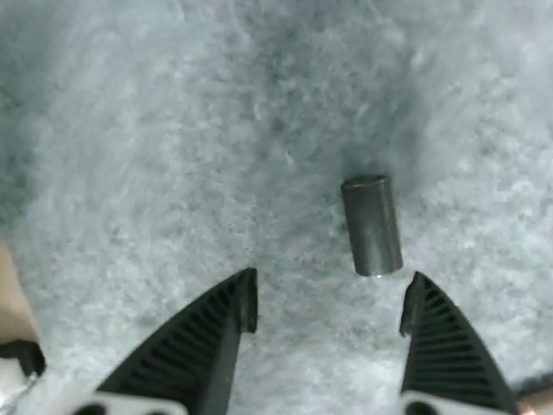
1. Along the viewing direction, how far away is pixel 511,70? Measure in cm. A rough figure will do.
14 cm
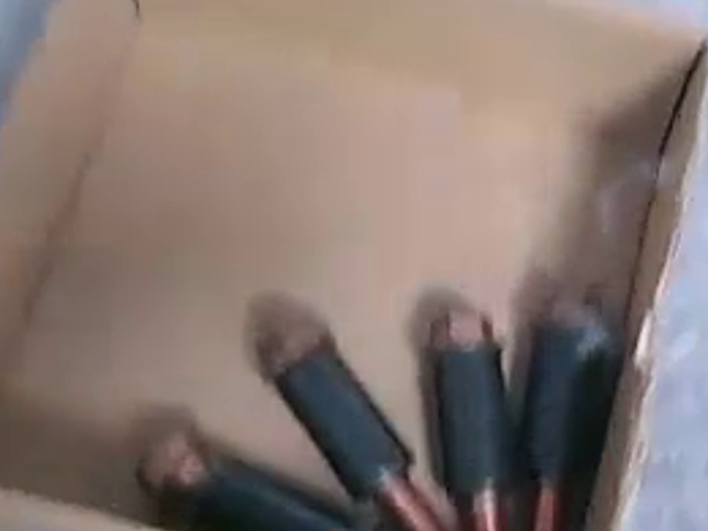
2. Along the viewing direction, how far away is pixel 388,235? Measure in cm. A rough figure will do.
32 cm
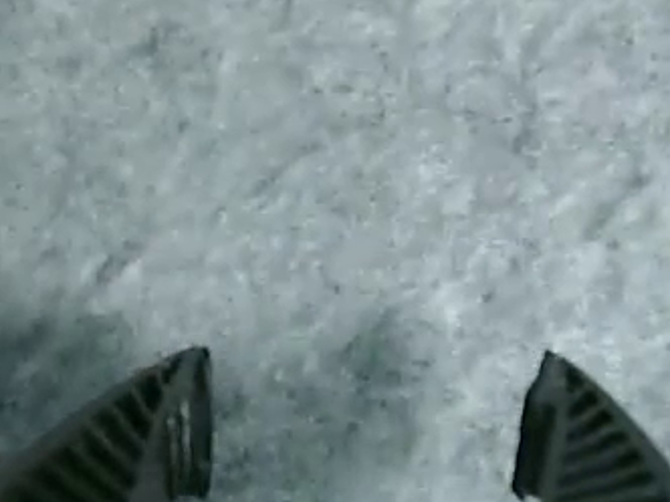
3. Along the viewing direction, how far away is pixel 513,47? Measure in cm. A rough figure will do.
17 cm
